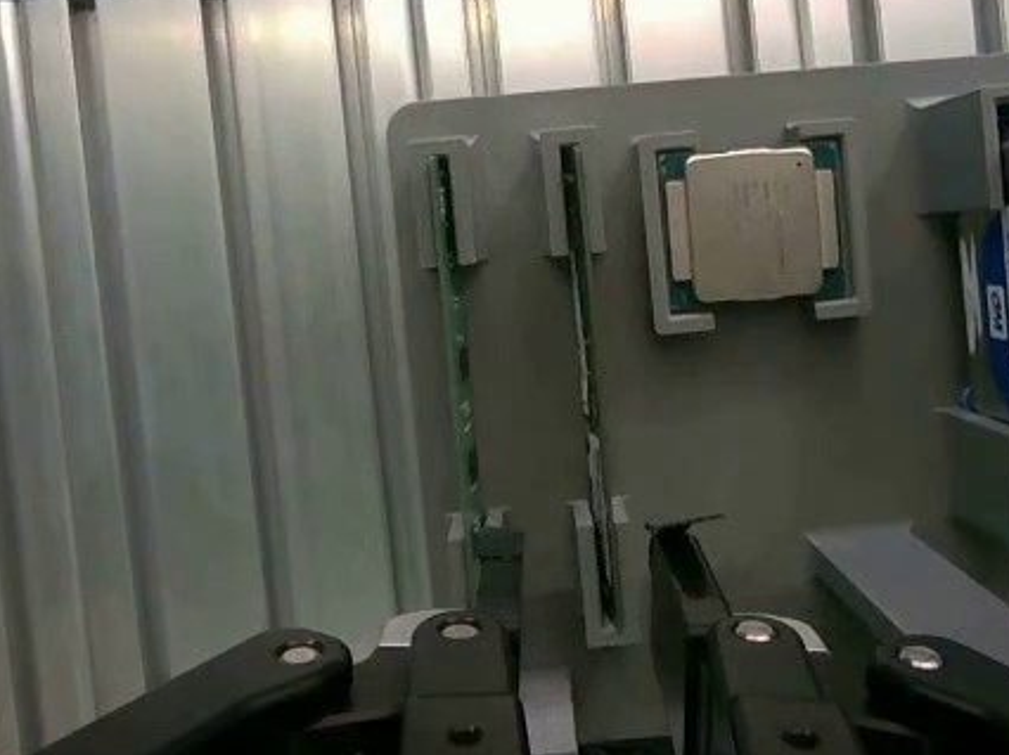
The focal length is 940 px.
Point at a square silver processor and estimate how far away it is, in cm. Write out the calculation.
Location: (752, 199)
Opposite edges: (748, 150), (759, 298)
Apparent span = √((759 − 748)² + (298 − 150)²) = 148 px
Real span ≈ 4.3 cm
Distance = focal length × real span / apparent span = 940 × 4.3 / 148 = 27.3 cm
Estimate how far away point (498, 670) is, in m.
0.10
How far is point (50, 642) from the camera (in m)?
0.28
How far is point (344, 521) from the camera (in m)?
0.29
